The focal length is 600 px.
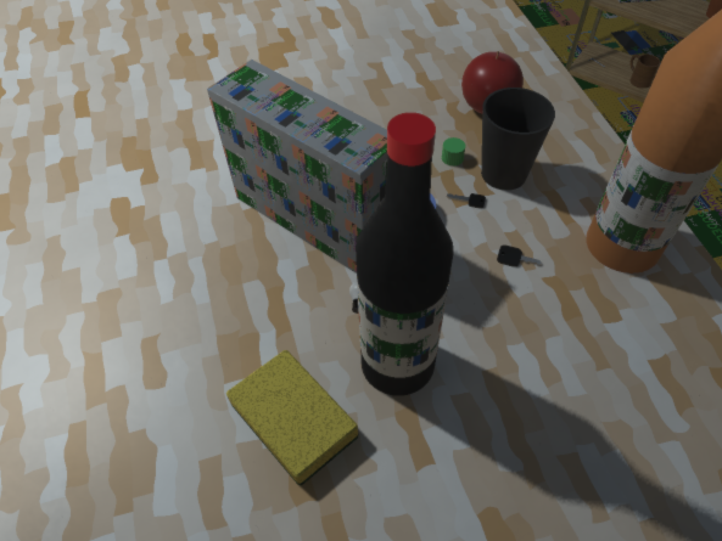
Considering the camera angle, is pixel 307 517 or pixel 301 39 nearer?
pixel 307 517

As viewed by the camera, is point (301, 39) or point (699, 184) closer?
point (699, 184)

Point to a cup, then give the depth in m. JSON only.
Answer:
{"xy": [513, 147], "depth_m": 0.691}

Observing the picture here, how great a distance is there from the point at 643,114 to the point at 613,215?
4.62 inches

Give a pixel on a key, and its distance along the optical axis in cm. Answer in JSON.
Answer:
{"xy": [514, 257], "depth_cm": 68.8}

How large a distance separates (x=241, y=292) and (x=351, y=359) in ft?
0.490

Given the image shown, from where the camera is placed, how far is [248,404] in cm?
56.0

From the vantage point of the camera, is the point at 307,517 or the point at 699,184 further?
the point at 699,184

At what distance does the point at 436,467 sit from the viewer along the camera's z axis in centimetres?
54.5

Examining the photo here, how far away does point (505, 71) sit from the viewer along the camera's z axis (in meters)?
0.788

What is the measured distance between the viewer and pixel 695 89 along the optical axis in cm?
49.5

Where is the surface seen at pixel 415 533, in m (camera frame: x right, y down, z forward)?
(0.048, 0.230, 0.510)

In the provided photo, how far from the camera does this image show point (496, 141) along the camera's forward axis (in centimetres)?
69.6

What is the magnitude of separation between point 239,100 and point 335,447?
13.95 inches

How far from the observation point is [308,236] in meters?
0.699

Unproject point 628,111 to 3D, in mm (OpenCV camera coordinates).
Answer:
(901, -534, 2004)

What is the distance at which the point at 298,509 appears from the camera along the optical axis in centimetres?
52.5

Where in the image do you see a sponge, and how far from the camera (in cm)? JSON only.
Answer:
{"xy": [292, 416], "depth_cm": 55.1}

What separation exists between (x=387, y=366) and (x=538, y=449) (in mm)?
166

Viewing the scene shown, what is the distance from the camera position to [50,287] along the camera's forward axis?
0.681 m

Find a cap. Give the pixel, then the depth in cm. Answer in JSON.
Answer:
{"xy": [453, 151], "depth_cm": 77.0}
